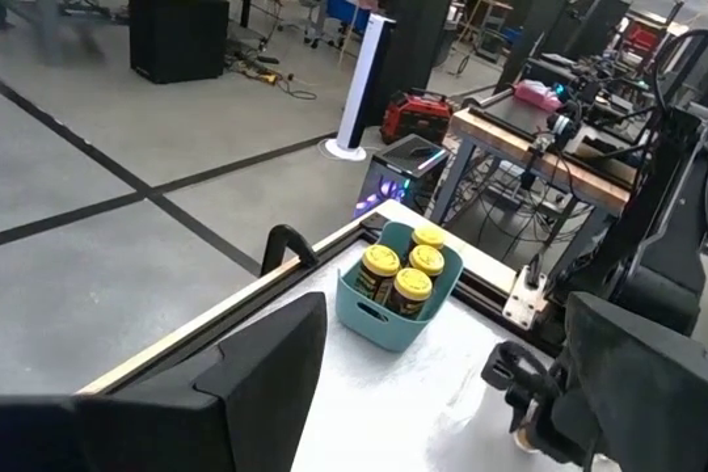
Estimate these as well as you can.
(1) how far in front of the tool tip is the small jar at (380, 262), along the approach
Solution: 41.6 centimeters
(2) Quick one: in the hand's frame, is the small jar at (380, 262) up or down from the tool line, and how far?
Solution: Down: 16.2 centimeters
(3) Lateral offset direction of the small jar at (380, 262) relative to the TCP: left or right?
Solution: Left
